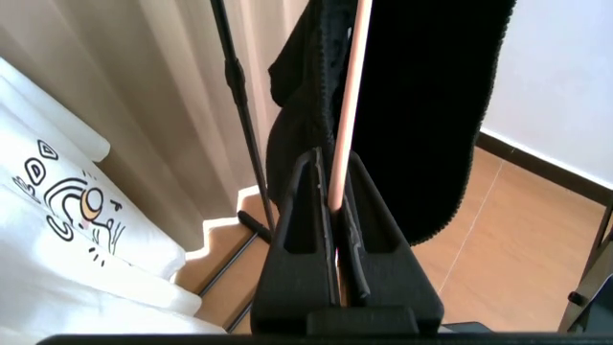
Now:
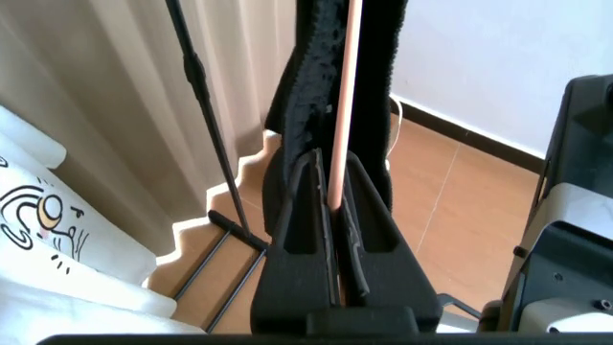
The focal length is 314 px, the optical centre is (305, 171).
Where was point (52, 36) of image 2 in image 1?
[107, 38]
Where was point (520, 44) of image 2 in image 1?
[583, 58]
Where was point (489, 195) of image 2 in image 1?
[534, 219]
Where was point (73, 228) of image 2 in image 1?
[111, 220]
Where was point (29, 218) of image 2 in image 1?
[72, 209]
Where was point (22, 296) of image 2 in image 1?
[57, 289]
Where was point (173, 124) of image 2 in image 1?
[212, 124]
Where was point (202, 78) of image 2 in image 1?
[242, 83]
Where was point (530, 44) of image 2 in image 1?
[595, 59]
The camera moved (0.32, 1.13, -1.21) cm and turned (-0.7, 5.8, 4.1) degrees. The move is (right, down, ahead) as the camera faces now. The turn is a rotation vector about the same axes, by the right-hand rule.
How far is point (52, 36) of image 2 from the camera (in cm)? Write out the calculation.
Match in image 1: (107, 38)
Lens distortion: small
Corrected for the turn = (107, 38) rotated by (0.7, -5.8, -4.1) degrees = (48, 40)
Shift in x = 48 - 52 = -4 px, too small to triangulate
Depth ≈ 54.7 cm
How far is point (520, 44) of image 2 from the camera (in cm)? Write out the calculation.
Match in image 1: (583, 58)
Lens distortion: small
Corrected for the turn = (583, 58) rotated by (0.7, -5.8, -4.1) degrees = (524, 45)
Shift in x = 524 - 520 = 4 px, too small to triangulate
Depth ≈ 106.2 cm
